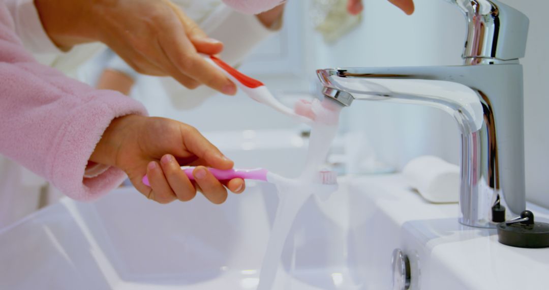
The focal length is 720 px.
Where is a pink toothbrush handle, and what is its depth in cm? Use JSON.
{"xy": [225, 173], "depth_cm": 57.1}
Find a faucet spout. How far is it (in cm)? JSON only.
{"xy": [473, 118], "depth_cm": 53.9}
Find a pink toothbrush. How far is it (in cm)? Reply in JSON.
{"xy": [267, 176], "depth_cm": 56.5}
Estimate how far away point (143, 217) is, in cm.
74.3
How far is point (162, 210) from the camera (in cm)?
74.4
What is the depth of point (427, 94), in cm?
52.8
